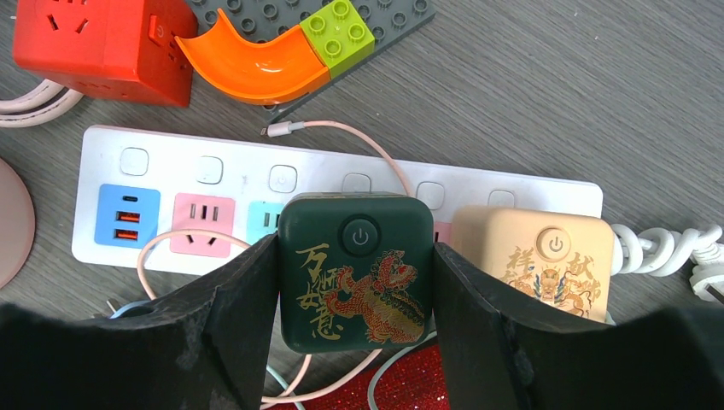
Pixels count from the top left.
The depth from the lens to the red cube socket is 175 mm.
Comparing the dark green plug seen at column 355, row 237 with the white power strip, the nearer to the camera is the dark green plug.
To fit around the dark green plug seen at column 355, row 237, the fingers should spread 54 mm.
